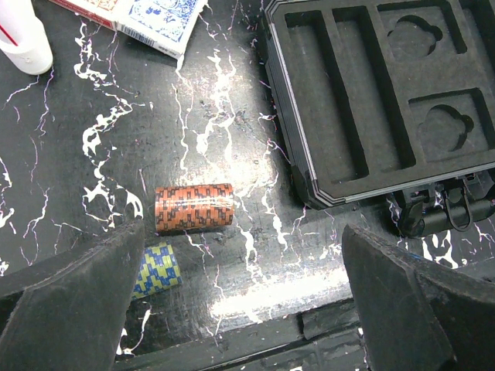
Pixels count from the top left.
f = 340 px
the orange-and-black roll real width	1.6 inches
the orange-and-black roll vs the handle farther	The handle
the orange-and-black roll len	2.7 inches
